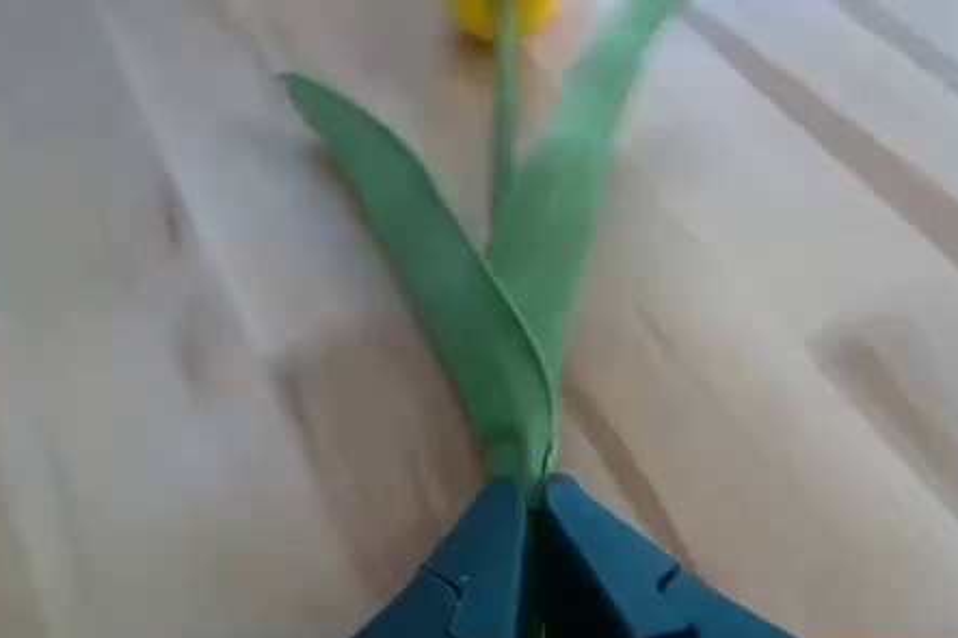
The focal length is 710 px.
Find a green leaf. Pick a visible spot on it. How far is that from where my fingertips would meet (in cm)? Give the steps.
Where the fingertips would meet: at (541, 511), depth ~ 10.9 cm
Green leaf: at (481, 336), depth ~ 12.5 cm
Ahead = object depth - fingertip depth = 12.5 - 10.9 = 1.6 cm
Right of the fingertips ~ -0.9 cm
Down from the fingertips ~ -2.8 cm
Distance = sqrt(ahead**2 + right**2 + down**2) = sqrt(1.6**2 + (-0.9)**2 + (-2.8)**2) = 3.3 cm
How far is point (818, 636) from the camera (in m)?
0.104
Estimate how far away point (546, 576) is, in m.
0.092
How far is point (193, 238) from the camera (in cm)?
13.5
